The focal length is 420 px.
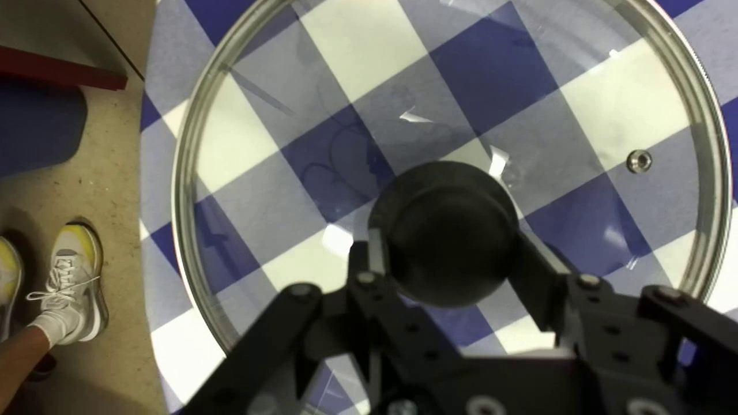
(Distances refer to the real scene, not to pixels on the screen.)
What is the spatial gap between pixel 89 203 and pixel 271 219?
0.99 meters

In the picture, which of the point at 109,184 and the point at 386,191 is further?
the point at 109,184

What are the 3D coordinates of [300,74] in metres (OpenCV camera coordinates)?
(-0.032, -0.062, 0.195)

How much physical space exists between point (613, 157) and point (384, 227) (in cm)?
11.3

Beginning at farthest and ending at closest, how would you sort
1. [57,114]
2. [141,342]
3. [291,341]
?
1. [141,342]
2. [57,114]
3. [291,341]

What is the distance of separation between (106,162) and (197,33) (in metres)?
0.93

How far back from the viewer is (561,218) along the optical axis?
19.9cm

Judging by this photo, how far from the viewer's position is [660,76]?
0.18m

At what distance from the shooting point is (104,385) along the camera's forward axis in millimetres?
1077

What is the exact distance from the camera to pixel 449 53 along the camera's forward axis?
189mm

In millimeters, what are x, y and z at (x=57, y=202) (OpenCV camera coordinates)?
(-733, -16, 996)

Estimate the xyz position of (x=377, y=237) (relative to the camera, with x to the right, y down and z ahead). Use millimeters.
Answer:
(3, 11, 156)

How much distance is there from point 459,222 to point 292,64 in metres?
0.11

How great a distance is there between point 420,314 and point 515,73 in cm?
13.3

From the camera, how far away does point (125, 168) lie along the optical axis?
3.167 feet

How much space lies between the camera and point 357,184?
0.20 metres

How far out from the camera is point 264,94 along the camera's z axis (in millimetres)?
198

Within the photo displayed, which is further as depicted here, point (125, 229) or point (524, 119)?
point (125, 229)

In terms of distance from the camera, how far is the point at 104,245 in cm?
100.4

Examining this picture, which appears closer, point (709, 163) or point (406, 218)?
point (406, 218)

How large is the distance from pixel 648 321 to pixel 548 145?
9.9 cm

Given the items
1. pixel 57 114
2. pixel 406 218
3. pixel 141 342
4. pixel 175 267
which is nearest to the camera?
pixel 406 218

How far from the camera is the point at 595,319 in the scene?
100mm
